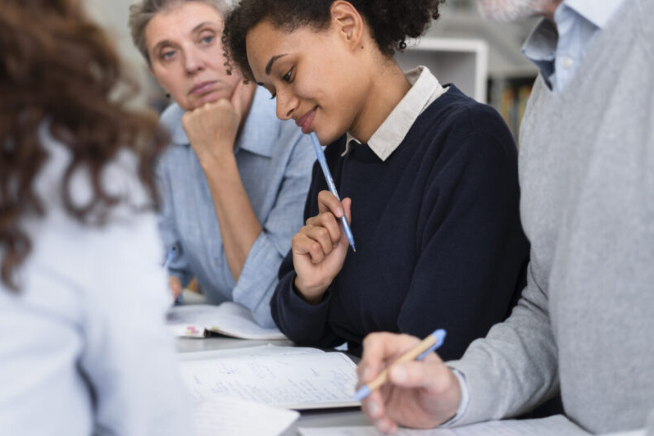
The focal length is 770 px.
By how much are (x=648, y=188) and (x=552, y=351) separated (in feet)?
1.00

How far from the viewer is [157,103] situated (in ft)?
7.82

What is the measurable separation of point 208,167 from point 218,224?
0.50 feet

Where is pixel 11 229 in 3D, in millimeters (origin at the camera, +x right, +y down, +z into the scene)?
(-215, 8, 526)

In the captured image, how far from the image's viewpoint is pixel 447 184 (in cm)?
112

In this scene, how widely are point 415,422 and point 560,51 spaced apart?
0.46 metres

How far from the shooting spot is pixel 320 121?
130 centimetres

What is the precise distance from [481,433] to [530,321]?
200 mm

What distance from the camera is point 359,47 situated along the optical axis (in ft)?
4.25

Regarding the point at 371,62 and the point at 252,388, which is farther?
the point at 371,62

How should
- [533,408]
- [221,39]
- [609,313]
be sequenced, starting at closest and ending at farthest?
1. [609,313]
2. [533,408]
3. [221,39]

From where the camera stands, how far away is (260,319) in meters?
1.50

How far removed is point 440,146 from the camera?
1.18 m

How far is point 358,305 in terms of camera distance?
126cm

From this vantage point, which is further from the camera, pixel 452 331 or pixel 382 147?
pixel 382 147

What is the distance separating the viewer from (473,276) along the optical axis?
108 cm

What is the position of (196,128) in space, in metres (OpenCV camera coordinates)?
(-0.31, -0.21, 1.79)

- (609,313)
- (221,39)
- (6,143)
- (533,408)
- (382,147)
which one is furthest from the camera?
(221,39)

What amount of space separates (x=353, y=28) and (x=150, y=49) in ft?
2.69

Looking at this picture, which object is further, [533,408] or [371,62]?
[371,62]

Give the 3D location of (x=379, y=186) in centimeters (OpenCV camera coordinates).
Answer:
(9, -5, 128)

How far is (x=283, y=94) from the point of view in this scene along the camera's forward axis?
4.29 ft

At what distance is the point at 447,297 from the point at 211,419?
37 cm
